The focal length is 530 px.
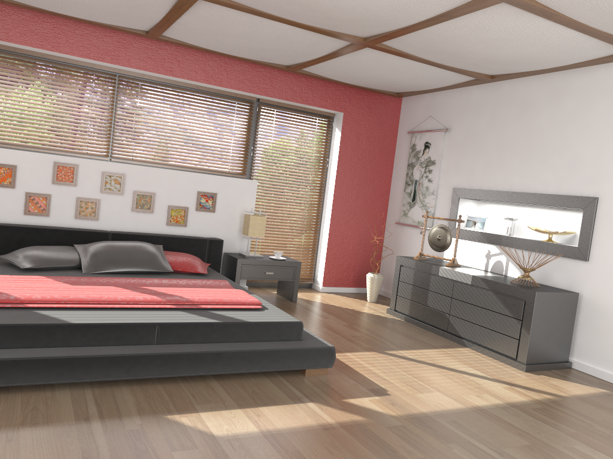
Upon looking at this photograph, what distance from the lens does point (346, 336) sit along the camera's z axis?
172 inches

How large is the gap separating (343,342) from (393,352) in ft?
1.29

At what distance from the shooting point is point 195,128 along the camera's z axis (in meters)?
5.58

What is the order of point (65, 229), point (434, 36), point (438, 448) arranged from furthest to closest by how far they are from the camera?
point (65, 229), point (434, 36), point (438, 448)

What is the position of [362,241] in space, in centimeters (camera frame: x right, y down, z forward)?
(68, 14, 644)

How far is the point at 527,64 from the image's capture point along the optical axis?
4.17 m

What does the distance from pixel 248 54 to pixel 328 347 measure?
2899 millimetres

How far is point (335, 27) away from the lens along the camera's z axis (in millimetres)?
3905

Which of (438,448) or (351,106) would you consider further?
(351,106)

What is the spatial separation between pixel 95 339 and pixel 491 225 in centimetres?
402

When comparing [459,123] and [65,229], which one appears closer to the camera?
[65,229]

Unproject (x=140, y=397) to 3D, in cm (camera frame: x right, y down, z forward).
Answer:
(-84, 85, 269)

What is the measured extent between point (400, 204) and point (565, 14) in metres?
3.36

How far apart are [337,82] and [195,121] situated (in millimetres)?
1581

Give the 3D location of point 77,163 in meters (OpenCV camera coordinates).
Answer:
(-2.06, -0.60, 4.78)

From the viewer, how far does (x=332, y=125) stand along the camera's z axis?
248 inches

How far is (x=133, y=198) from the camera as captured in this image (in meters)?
5.04

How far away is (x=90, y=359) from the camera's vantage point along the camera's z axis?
2.67 meters

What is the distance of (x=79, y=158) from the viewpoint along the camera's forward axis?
15.7 feet

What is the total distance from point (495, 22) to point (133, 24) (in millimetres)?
2920

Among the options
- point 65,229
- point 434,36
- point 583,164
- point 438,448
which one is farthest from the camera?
point 65,229

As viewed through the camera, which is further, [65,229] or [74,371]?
[65,229]

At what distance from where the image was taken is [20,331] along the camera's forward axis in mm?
2648
